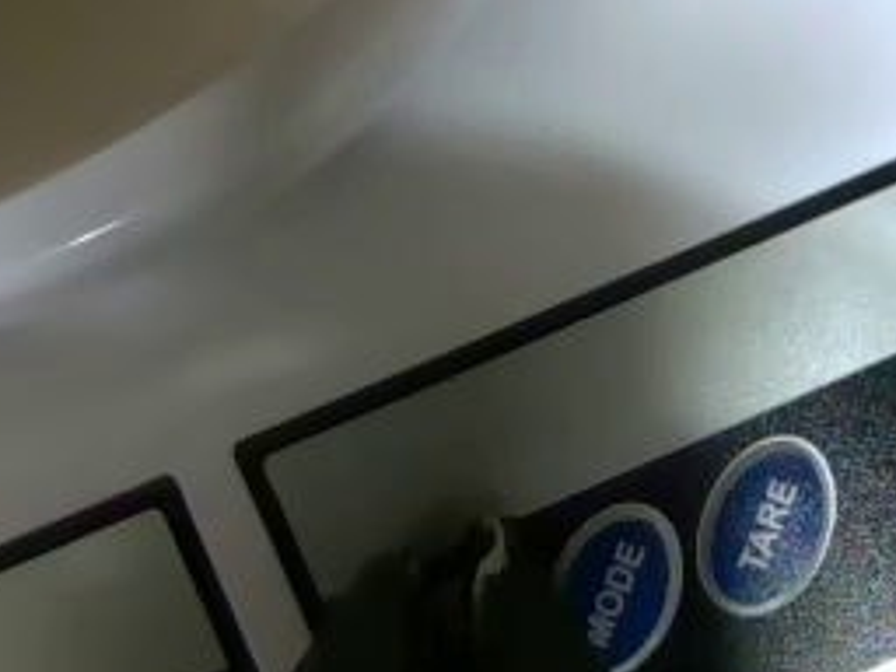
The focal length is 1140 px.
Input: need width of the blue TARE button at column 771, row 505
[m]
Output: Around 0.011 m.
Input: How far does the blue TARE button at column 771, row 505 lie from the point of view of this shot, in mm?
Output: Around 97 mm.
